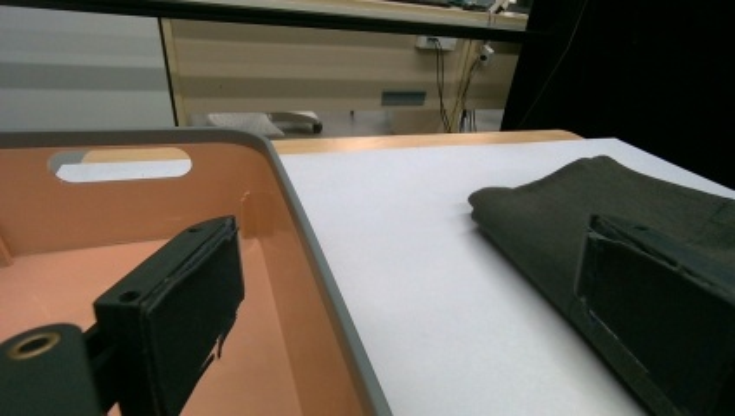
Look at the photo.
Q1. Please compare the surface at (375,103) and the surface at (89,63) and say which is nearer to the camera. Use a full sentence.
A1. Measured from the camera, the closer of the surface at (375,103) and the surface at (89,63) is the surface at (89,63).

Q2. Guess how far the cloth at pixel (572,208) is from the lens. (in centimetres) No need to be exact. Tell me briefly.
A2. The cloth at pixel (572,208) sits 33 cm from the camera.

Q3. Looking at this photo, is the surface at (446,252) farther from the camera than the surface at (139,85)? Return a boolean.
A3. false

Q4. Farther one, the surface at (240,215) or the surface at (579,21)? Use a full sentence.
A4. Comparing how far the surface at (240,215) and the surface at (579,21) are from the camera, the farther is the surface at (579,21).

Q5. Estimate the distance that separates the surface at (240,215) and the surface at (89,63). (in centimetres) No need to be exact. Use a full sentence.
A5. Measured point to point, the surface at (240,215) and the surface at (89,63) are 122 cm apart.

